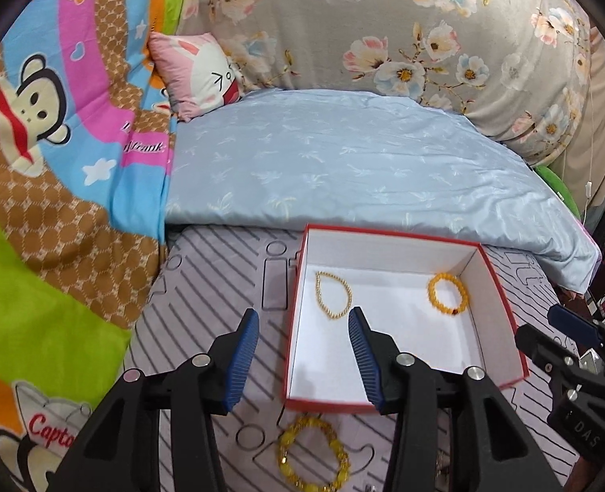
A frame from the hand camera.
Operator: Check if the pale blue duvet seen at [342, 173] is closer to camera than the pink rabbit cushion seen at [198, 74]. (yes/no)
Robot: yes
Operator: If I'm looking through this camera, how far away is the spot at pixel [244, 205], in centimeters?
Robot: 33.1 centimeters
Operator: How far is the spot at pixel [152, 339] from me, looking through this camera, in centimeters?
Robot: 21.7 centimeters
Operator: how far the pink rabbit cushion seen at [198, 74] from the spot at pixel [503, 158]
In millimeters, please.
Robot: 1119 millimeters
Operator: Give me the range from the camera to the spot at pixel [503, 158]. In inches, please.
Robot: 26.0 inches
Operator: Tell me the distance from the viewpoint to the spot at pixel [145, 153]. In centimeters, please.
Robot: 37.2 centimeters
